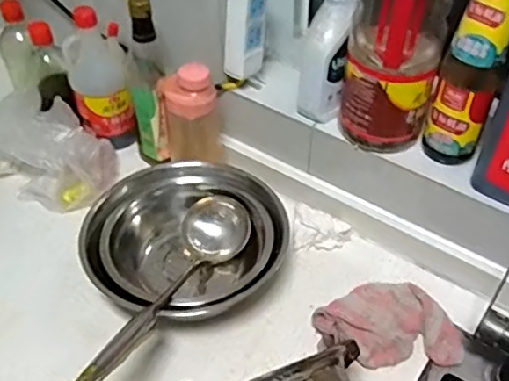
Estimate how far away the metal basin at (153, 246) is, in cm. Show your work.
Endpoints: (77, 239), (290, 239)
True size ≈ 27.2 cm
Size in the image = 290 - 77 = 213 px
Focal length ≈ 570 px
Distance from the camera = focal length × true size / size in the image = 570 × 27.2 / 213 = 72.8 cm
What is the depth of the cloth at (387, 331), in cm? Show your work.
Endpoints: (313, 327), (453, 323)
True size ≈ 17.4 cm
Size in the image = √((453 - 313)² + (327 - 323)²) = 140 px
Distance from the camera = focal length × true size / size in the image = 570 × 17.4 / 140 = 70.8 cm
